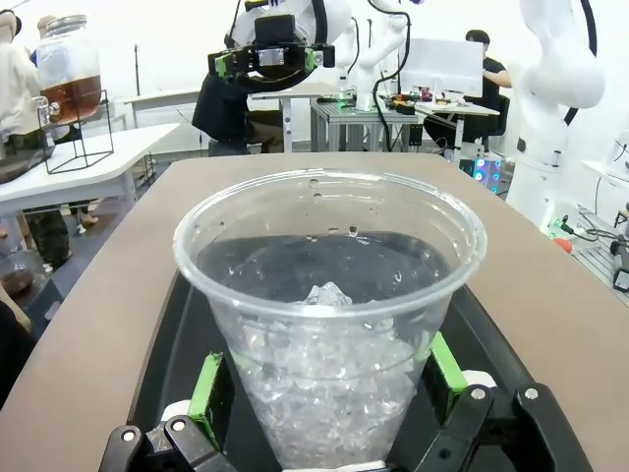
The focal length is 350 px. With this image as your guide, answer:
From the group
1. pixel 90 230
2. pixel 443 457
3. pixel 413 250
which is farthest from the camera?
pixel 90 230

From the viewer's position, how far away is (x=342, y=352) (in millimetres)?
81

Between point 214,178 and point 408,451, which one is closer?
point 408,451

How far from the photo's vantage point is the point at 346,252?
0.140 metres

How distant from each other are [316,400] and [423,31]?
4.328 metres

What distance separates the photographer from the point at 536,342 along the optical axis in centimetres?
26.0

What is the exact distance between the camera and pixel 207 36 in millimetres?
3239

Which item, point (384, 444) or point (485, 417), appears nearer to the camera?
point (485, 417)

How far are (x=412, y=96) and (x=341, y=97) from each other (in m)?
0.551

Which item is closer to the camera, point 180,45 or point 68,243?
point 68,243

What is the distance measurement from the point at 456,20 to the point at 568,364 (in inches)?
169.87

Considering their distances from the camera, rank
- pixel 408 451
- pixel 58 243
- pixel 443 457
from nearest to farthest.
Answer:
1. pixel 443 457
2. pixel 408 451
3. pixel 58 243

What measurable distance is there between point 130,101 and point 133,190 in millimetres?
2507

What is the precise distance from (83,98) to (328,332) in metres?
0.841

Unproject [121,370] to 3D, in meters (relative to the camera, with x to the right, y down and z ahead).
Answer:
(-0.152, 0.087, 0.228)

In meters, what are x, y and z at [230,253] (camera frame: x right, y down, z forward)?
(-0.031, -0.001, 0.114)

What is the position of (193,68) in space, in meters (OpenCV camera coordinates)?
(-1.452, -2.090, 3.408)

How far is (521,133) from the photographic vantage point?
61.7 centimetres

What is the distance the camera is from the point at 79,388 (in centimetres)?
20.7

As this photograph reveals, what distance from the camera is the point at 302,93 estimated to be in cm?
225.0

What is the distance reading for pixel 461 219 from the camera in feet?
0.342

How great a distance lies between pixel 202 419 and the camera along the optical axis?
0.326 feet

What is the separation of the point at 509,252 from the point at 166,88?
4.151 metres
